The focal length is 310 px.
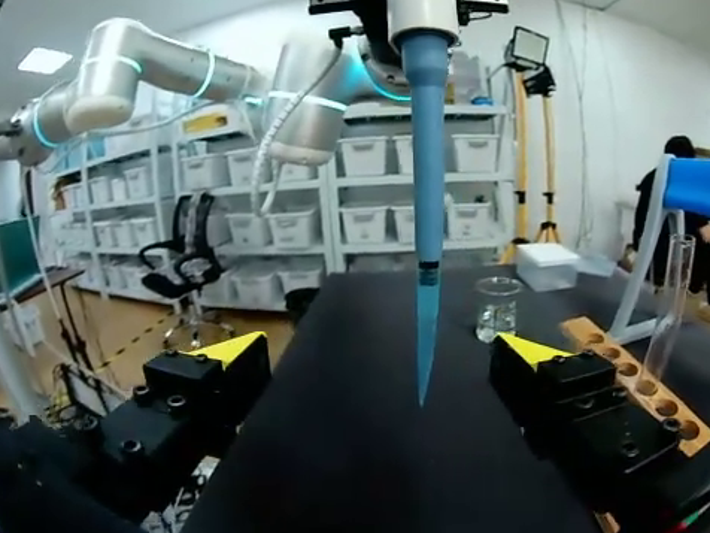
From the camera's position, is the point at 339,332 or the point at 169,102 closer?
the point at 339,332

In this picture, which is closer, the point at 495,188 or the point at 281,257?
the point at 495,188

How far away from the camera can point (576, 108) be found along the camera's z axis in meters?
1.873

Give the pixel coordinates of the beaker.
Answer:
[495,308]

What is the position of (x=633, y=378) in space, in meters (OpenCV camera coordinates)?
(0.218, 0.101, 0.167)

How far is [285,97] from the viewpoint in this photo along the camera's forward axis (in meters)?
0.325

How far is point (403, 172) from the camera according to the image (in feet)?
5.942

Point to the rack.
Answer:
(637, 378)

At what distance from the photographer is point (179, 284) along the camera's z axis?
1604 millimetres

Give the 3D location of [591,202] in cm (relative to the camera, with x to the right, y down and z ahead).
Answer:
(199.5, -48.5, 207.7)

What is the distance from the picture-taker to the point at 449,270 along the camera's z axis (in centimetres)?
73.6

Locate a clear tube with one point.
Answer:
[673,297]

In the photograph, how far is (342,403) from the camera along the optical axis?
336 millimetres

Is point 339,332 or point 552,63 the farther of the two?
point 552,63

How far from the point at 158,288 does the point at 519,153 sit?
2.291 metres

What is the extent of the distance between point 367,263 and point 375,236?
1.100 feet

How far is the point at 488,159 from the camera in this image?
1.691m

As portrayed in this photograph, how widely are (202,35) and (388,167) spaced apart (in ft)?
7.505

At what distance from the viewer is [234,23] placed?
205.3cm

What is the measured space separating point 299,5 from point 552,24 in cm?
222.7
